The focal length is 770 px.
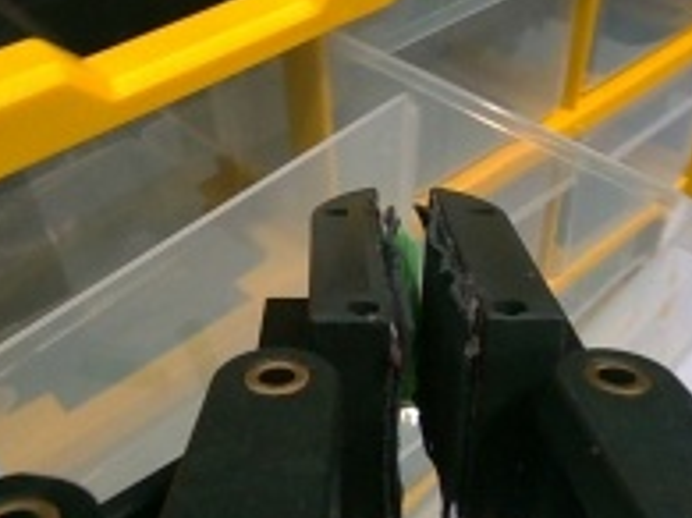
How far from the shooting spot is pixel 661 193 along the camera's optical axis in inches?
5.61

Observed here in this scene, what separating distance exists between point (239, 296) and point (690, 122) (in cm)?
29.9

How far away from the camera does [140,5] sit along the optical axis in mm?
178

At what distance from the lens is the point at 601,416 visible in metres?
0.07

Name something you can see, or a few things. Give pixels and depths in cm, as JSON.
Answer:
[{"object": "drawer", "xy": [161, 250], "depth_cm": 14.6}]

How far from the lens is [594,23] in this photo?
27.9cm

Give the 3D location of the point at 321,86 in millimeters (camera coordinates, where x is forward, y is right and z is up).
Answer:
(200, -7, 45)

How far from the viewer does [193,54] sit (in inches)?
6.33

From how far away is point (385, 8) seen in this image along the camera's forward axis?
195 mm

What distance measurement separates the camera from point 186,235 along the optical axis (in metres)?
0.15

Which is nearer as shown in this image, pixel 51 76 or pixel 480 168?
pixel 51 76

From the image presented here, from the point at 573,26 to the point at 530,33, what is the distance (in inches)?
0.95

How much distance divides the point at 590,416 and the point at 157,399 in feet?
0.39

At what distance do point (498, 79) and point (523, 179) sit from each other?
0.348 ft

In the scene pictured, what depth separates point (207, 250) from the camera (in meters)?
0.15

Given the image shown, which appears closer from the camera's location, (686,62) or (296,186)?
(296,186)

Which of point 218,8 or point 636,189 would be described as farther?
point 218,8

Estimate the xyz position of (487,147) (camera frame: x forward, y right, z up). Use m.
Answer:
(0.168, 0.031, 0.024)
